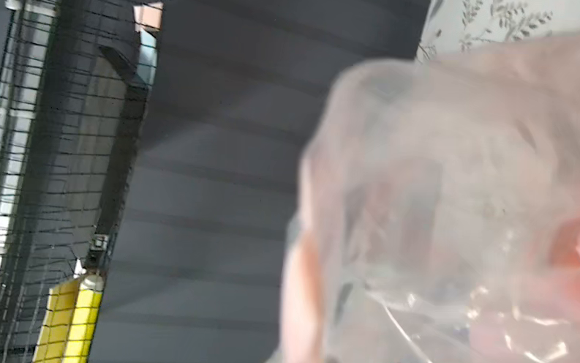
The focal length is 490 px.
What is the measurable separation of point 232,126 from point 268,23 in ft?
0.367

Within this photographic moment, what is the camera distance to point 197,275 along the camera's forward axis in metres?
0.590

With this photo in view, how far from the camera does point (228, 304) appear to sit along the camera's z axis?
0.611 meters

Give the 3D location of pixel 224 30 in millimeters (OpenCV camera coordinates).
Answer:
(-67, -150, 515)

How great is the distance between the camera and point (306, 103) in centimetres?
56.0

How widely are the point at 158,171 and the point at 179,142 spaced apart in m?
0.036

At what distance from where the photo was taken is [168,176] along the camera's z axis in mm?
547

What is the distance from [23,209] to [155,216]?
0.394 feet

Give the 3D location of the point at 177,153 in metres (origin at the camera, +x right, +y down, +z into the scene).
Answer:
(-0.118, -0.031, 0.542)

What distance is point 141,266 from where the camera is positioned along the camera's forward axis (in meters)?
0.570

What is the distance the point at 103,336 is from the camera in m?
0.585

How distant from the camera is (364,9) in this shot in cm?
54.4

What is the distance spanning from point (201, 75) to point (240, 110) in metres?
0.054

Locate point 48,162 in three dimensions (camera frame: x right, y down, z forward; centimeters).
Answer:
(-22.6, -2.0, 49.7)

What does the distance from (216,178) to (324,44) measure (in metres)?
0.185

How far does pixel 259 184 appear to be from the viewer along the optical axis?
1.890 feet

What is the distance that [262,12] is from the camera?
1.701 feet
